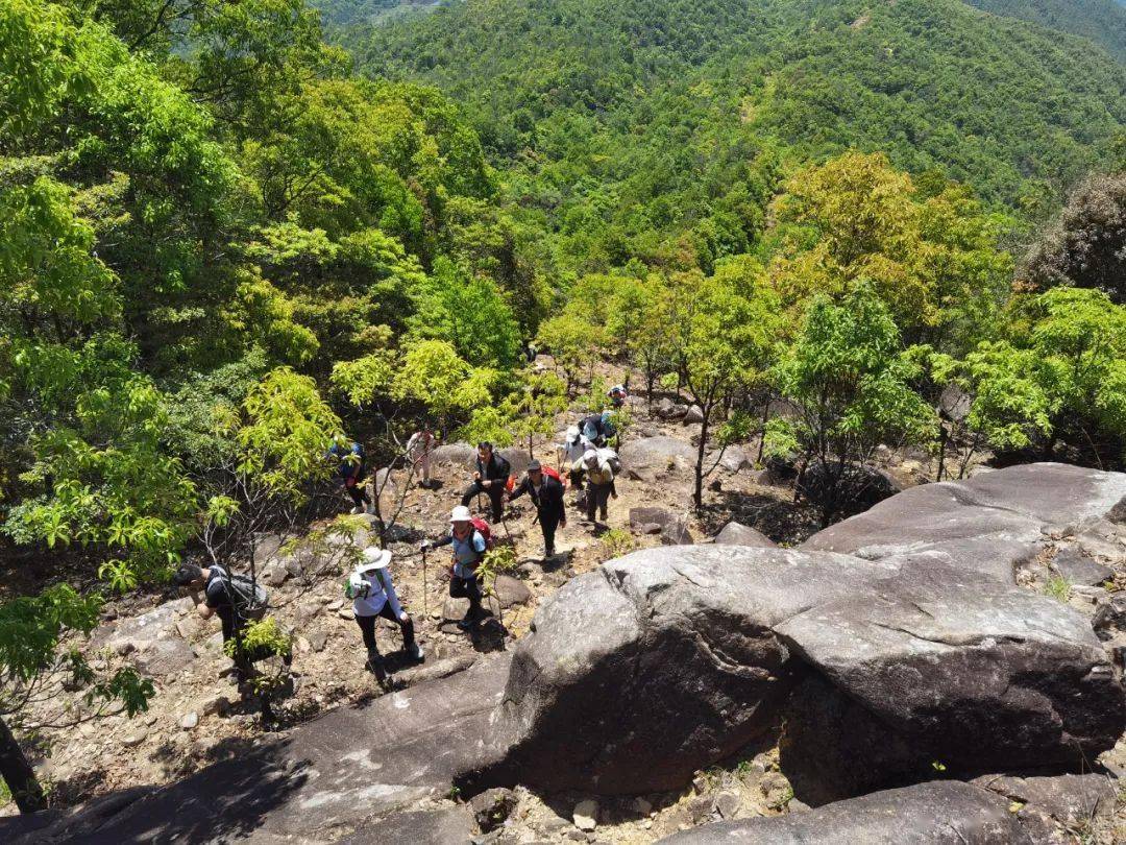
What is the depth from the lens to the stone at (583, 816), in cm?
662.1
